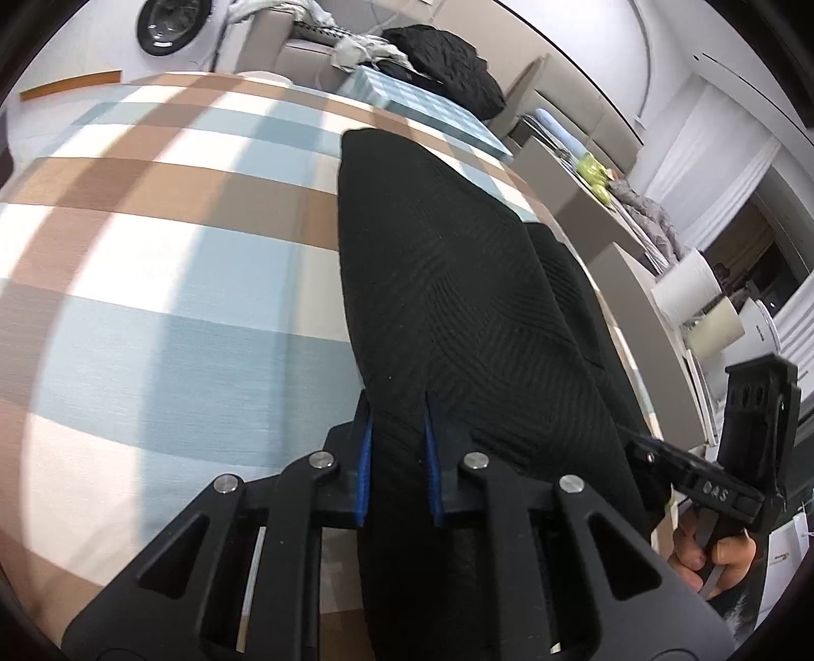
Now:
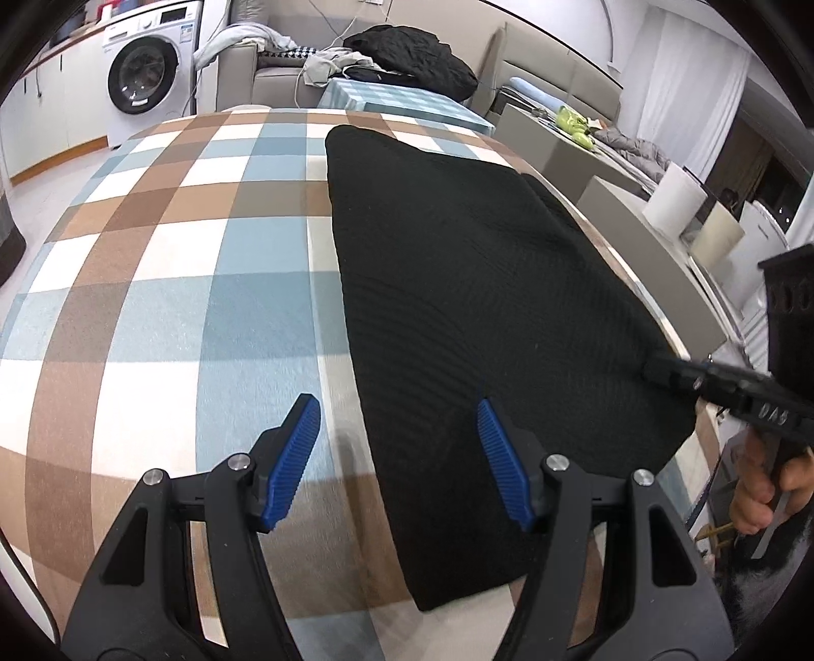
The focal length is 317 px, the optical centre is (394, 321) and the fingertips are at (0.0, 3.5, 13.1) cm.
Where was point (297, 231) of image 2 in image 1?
[283, 264]
